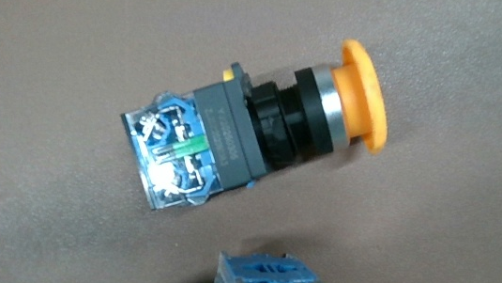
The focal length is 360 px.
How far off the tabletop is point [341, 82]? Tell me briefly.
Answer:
It's 3.1 cm up.
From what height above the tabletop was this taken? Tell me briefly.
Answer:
The camera is at 14.4 cm.
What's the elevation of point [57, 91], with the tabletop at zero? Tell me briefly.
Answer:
It's 0.0 cm up.
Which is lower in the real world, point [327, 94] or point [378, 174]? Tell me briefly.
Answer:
Point [378, 174] is lower.
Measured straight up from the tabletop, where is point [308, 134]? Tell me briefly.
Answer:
Its height is 2.8 cm.
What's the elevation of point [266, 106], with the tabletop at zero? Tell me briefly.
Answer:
It's 3.1 cm up.
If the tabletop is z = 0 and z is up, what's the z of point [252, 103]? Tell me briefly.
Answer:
Its height is 2.8 cm.
